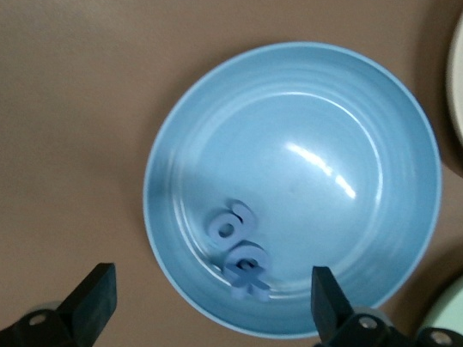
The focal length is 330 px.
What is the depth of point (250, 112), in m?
0.227
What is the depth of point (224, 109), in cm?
22.1
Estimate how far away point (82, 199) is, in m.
0.226
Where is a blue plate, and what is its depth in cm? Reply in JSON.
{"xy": [300, 130], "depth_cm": 23.4}
